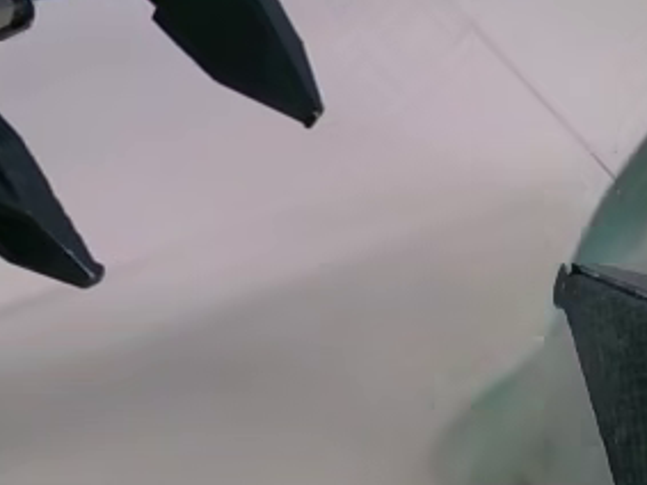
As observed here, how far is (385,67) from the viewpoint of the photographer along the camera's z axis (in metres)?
0.509

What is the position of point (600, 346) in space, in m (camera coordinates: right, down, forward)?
(0.029, 0.011, 0.103)

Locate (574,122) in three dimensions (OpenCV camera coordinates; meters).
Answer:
(0.120, -0.059, 0.465)

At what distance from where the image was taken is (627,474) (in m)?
0.098

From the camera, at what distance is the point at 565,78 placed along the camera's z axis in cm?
49.5

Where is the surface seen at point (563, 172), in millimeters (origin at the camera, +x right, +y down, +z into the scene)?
(107, -32, 434)

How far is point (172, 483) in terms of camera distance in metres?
0.298

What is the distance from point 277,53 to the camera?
0.690 ft

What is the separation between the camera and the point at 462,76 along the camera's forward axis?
0.501 m

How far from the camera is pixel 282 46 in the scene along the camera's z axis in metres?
0.209

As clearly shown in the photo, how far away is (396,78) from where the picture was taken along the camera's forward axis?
1.642ft

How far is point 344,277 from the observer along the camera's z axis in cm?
37.4
